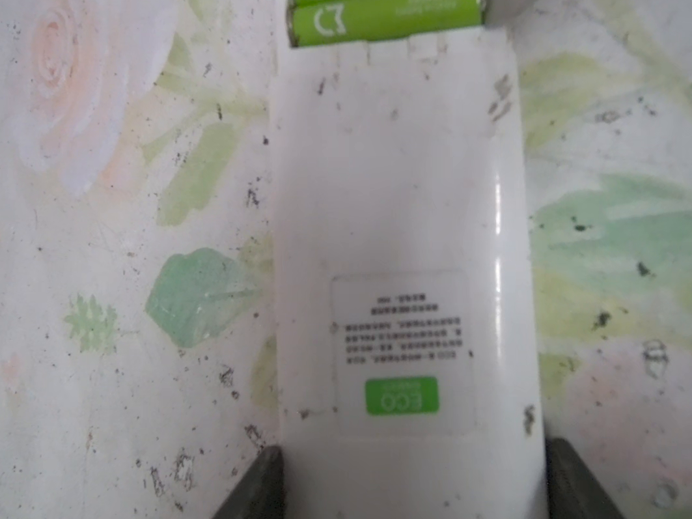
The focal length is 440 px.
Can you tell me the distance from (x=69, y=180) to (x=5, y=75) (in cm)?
7.3

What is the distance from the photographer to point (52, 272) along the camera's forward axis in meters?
0.211

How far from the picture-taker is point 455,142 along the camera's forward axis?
8.3cm

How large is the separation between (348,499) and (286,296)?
0.130 ft

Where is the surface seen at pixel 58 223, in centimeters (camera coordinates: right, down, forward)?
(-11.8, -1.5, 20.7)

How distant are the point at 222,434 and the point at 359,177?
0.342 ft

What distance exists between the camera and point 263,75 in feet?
0.460

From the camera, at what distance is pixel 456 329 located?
84mm

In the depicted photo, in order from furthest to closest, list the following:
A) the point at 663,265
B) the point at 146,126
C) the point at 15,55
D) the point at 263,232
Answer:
the point at 15,55
the point at 146,126
the point at 263,232
the point at 663,265

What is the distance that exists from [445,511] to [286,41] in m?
0.095

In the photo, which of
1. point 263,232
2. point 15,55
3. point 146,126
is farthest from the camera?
point 15,55

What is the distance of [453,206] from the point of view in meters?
0.084

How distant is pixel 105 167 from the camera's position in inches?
7.37

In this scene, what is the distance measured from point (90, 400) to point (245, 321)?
3.52 inches

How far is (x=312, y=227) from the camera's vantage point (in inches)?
3.64

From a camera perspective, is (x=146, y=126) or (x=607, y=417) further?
(x=146, y=126)

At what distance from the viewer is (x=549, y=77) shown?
92 mm

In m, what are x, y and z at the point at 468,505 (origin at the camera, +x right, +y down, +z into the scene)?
(0.024, 0.044, 0.085)

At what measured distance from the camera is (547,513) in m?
0.086

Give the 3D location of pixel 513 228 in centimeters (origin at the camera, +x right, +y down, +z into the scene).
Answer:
(3.3, -0.6, 8.2)

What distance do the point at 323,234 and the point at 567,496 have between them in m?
0.065

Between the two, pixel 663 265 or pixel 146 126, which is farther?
pixel 146 126
